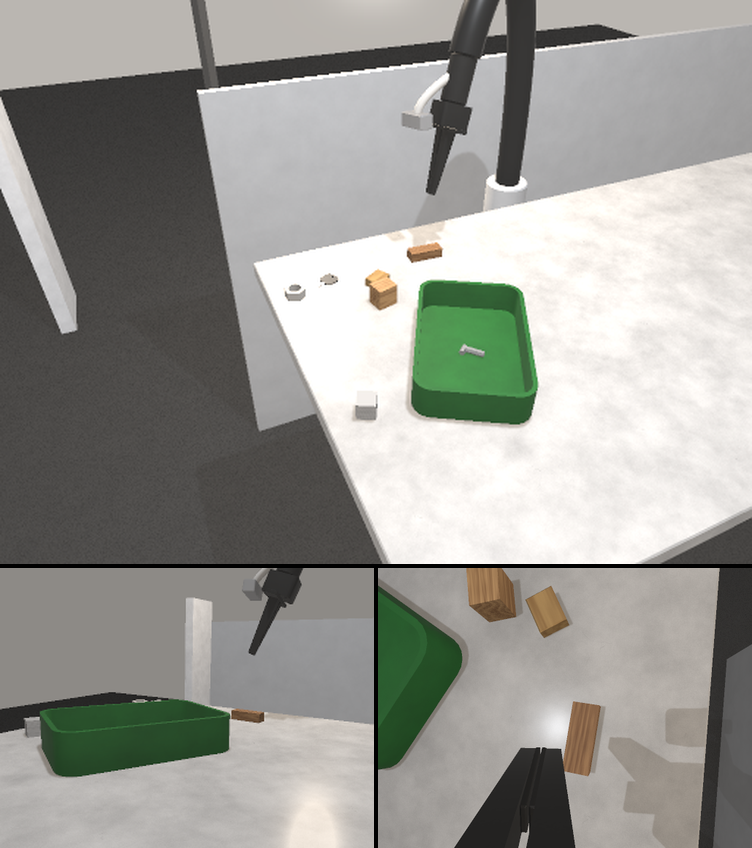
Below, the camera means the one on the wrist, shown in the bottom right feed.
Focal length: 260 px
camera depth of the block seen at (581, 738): 218 millimetres.
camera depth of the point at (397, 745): 252 millimetres.
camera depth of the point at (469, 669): 263 millimetres.
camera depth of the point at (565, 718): 241 millimetres.
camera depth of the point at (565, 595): 249 millimetres.
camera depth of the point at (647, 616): 233 millimetres.
